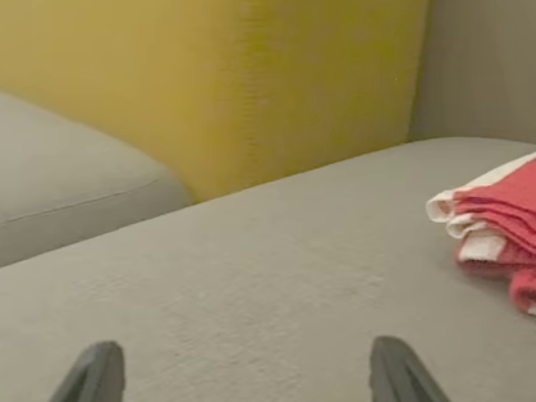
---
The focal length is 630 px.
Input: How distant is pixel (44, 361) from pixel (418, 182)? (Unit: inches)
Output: Around 14.0 inches, point to point.
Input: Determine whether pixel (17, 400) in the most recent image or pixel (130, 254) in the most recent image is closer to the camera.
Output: Looks like pixel (17, 400) in the most recent image.
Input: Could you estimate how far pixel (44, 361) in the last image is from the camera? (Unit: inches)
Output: 10.5 inches from the camera.
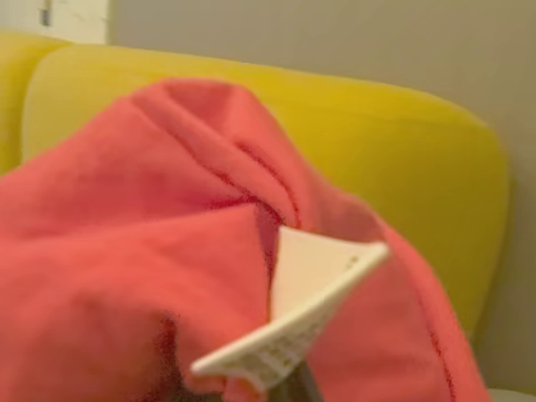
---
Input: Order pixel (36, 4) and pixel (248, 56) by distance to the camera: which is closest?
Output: That would be pixel (248, 56).
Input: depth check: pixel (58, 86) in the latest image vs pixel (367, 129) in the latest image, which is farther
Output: The farther one is pixel (58, 86) in the latest image.
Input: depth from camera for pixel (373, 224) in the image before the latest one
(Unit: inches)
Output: Maybe 17.0 inches.
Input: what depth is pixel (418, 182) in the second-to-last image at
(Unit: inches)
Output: Somewhere near 20.9 inches.
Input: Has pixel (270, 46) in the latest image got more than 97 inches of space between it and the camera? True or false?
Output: false
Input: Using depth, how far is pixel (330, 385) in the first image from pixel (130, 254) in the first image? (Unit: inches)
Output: Close to 6.8 inches.
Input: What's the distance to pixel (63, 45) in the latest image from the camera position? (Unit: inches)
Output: It's about 63.1 inches away.
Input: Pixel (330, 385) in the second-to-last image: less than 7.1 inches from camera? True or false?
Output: false
